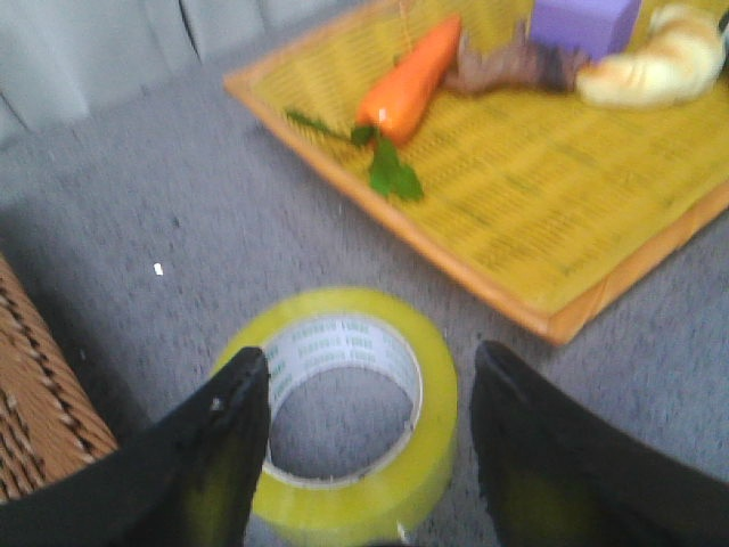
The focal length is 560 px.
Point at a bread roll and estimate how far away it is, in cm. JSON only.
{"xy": [677, 65], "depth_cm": 37.9}
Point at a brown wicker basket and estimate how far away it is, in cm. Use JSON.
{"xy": [54, 433], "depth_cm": 25.3}
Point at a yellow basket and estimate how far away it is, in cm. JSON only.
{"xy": [560, 198], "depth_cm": 35.7}
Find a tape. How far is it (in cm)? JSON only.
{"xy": [325, 329], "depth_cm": 28.9}
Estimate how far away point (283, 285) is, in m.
0.35
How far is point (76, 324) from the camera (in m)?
0.35
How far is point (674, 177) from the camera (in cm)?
35.7
